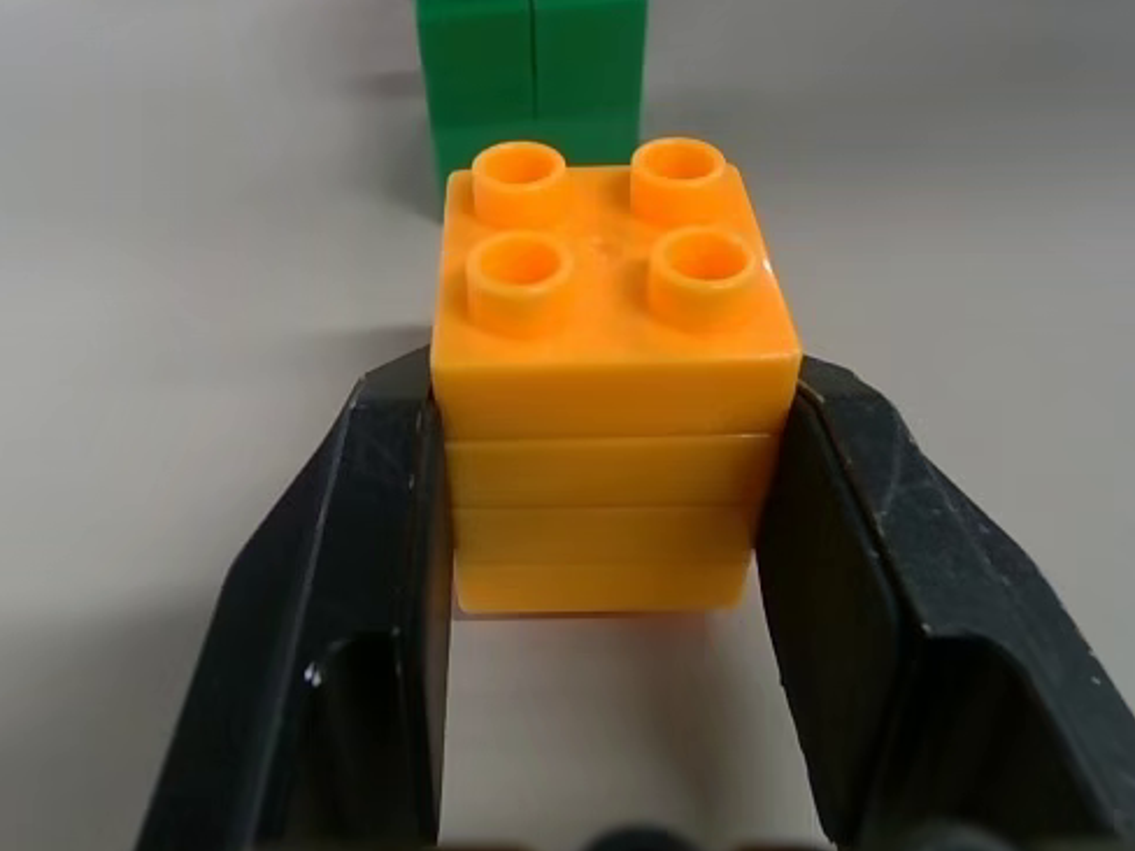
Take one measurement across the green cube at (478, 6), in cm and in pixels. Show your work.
True size ≈ 1.4 cm
Edge pixels: (418, 14), (529, 1)
Apparent size = sqrt((529 - 418)^2 + (14 - 1)^2) = 112 px
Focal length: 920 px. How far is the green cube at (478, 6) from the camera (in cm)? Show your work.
Depth = focal length * true size / apparent size = 920 * 1.4 / 112 = 11.5 cm
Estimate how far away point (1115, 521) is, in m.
0.100
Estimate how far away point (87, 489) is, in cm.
11.2
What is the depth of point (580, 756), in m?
0.086
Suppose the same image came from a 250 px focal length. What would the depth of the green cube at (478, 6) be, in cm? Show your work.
Depth = focal length * true size / apparent size = 250 * 1.4 / 112 = 3.1 cm
